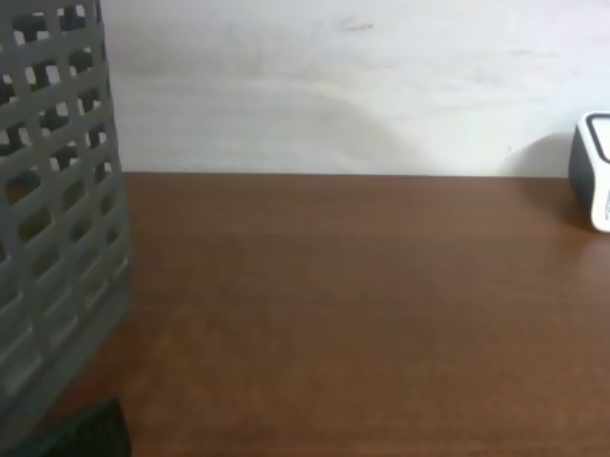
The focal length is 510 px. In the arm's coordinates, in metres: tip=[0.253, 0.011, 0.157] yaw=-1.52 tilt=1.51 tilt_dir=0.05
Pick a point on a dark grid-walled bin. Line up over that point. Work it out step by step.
Dark grid-walled bin: pixel (5, 247)
Spot straight below the gripper: below the picture
Error right in the picture ≈ -0.177 m
Error up in the picture ≈ 0.139 m
Picture right, in the arm's axes = (cos(yaw), sin(yaw)) = (cos(-1.52), sin(-1.52)) = (0.051, -0.999)
Picture up, in the arm's axes = (-sin(yaw), cos(yaw)) = (0.999, 0.051)
Move = error right × picture right + error up × picture up = -0.177 × (0.051, -0.999) + 0.139 × (0.999, 0.051) = (0.130, 0.184) m
Goal = tip + move = (0.253, 0.011) + (0.130, 0.184) = (0.383, 0.195) m
Length of the move = √(0.130² + 0.184²) = 0.225 m
Lined up already (within 0.02 m)? 0.225 ≥ 0.02, so no
